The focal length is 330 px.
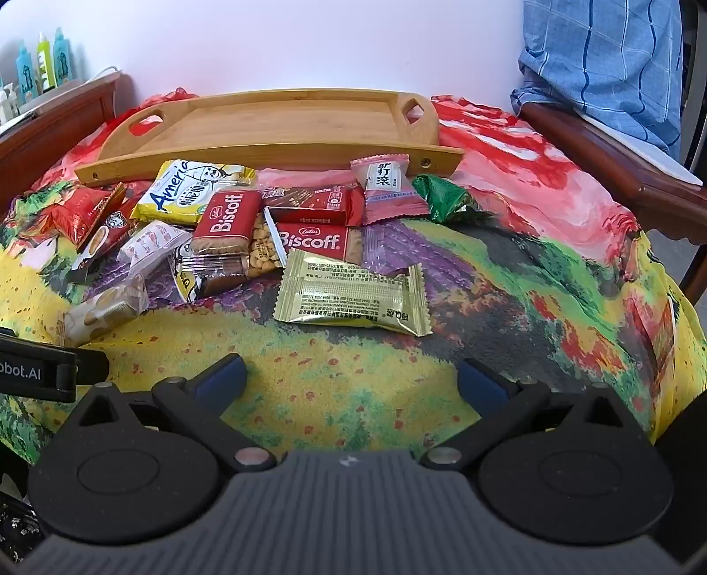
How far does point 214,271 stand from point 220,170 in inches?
4.29

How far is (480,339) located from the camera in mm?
161

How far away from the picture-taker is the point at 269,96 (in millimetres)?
427

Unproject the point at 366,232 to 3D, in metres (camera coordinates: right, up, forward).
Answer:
(0.011, 0.030, 0.205)

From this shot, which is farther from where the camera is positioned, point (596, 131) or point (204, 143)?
point (596, 131)

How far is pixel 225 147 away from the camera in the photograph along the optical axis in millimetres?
241

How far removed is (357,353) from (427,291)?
54 millimetres

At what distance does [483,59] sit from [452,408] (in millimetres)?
734

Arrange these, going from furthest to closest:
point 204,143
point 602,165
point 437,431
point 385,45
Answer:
point 385,45
point 602,165
point 204,143
point 437,431

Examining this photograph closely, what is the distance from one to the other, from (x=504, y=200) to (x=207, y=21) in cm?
73.5

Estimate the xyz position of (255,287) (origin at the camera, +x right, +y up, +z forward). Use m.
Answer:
(-0.051, -0.003, 0.174)

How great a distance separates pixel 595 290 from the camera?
0.593 ft

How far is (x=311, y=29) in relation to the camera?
547 mm

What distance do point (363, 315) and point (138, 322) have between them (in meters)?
0.129

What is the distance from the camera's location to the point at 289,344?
6.26 inches

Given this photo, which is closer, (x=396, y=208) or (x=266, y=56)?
(x=396, y=208)

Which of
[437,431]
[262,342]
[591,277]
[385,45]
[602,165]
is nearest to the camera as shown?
[437,431]

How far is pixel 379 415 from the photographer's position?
138 mm

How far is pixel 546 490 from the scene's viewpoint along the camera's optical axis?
0.040m

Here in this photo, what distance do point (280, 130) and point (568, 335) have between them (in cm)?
31.9

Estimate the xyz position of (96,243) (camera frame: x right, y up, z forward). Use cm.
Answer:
(-17.9, 2.7, 18.2)

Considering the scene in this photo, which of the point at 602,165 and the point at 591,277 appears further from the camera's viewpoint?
the point at 602,165

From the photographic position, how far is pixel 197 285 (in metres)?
0.164
